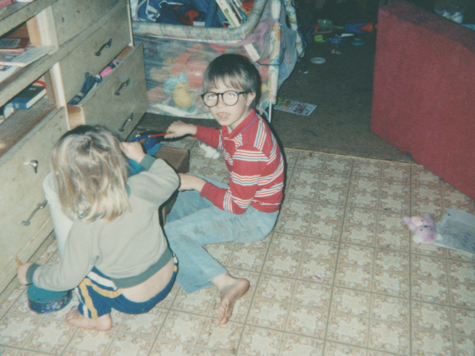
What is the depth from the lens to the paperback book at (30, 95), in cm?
173.6
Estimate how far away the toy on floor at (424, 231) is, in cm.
207.2
